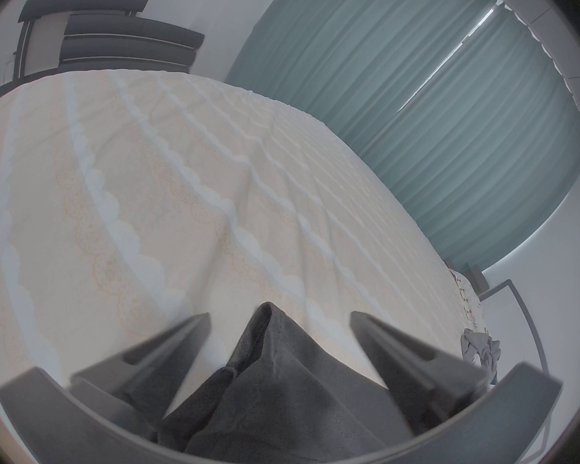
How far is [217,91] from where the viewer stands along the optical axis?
29.9cm

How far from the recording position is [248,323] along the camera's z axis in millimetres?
104

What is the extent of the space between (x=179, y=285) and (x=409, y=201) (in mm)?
1662

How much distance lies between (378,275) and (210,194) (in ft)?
0.818

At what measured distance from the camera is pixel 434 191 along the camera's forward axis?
3.903ft

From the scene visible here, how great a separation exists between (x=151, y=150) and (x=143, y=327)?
0.150 meters

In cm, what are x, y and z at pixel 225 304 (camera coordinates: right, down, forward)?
(-4.0, 4.6, 10.1)

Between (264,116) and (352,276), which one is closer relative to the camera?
(352,276)

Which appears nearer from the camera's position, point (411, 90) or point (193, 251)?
point (193, 251)

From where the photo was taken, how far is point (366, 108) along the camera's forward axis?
1.160m

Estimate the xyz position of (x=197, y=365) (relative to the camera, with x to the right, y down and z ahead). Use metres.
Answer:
(-0.049, 0.072, 0.073)

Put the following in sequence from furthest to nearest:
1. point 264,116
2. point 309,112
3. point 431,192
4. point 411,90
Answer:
1. point 309,112
2. point 431,192
3. point 411,90
4. point 264,116

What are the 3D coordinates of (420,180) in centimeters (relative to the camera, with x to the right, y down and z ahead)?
(106.5, -40.9, 121.2)

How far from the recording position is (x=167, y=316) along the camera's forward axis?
7.5 cm

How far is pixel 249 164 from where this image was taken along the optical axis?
0.660 feet

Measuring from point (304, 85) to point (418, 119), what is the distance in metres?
0.983

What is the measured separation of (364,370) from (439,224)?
168.7 centimetres

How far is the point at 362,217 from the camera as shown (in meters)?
0.344

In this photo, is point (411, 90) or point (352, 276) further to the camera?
point (411, 90)

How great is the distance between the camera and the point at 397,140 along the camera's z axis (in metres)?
1.169

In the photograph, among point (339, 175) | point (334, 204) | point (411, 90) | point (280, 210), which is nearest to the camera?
point (280, 210)

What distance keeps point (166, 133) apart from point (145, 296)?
171mm

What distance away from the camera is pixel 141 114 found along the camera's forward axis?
0.446ft
